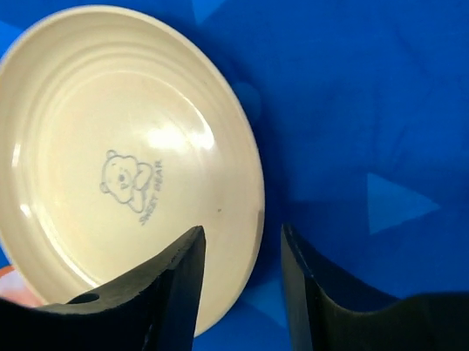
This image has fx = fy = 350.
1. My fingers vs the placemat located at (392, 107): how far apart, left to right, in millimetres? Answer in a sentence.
The left/right displacement of the placemat located at (392, 107) relative to the tool tip is 70 millimetres right.
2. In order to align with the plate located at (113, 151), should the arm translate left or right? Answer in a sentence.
From the hand's current position, the plate located at (113, 151) is to the left.
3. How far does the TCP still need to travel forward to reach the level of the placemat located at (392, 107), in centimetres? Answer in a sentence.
The along-axis distance from the fingertips to the placemat located at (392, 107) works out to 5.0 centimetres.
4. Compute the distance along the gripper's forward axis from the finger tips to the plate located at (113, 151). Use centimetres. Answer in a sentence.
The gripper's remaining advance to be level with the plate located at (113, 151) is 7.6 centimetres.
